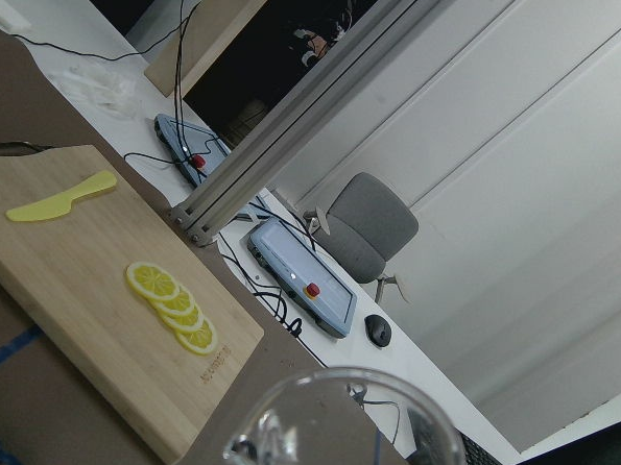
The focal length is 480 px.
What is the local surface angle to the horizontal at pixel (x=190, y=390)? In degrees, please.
~1 degree
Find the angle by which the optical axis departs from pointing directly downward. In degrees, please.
~71 degrees
